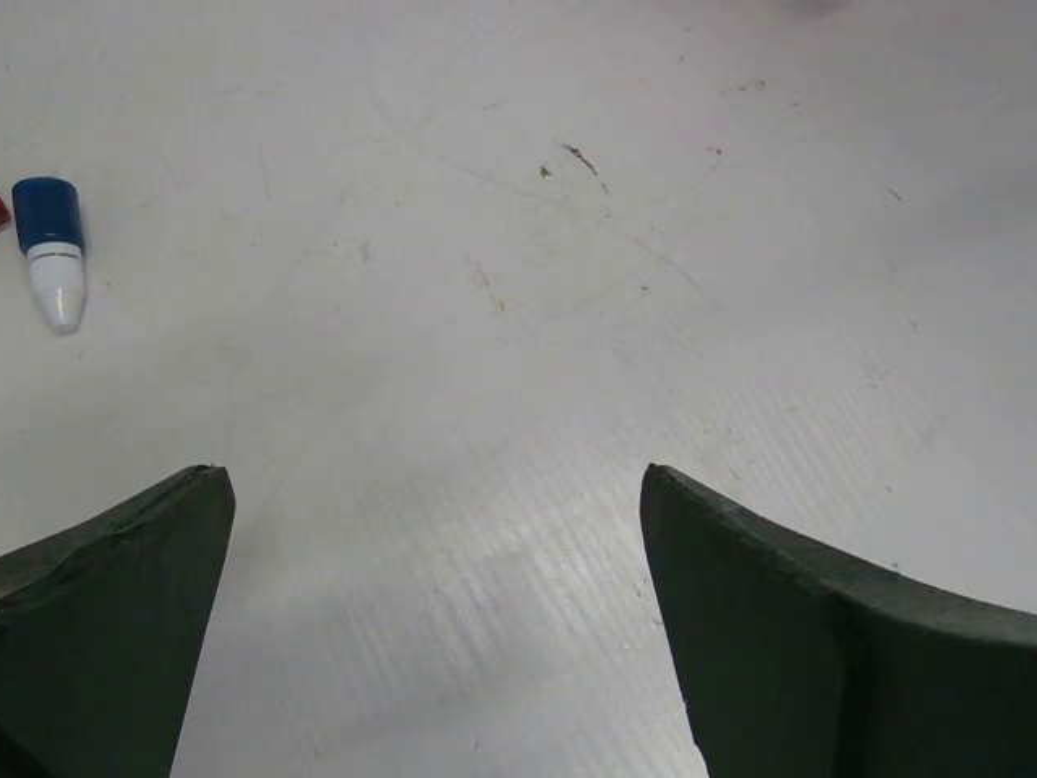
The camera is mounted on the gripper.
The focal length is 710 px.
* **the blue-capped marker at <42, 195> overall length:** 5.3 cm
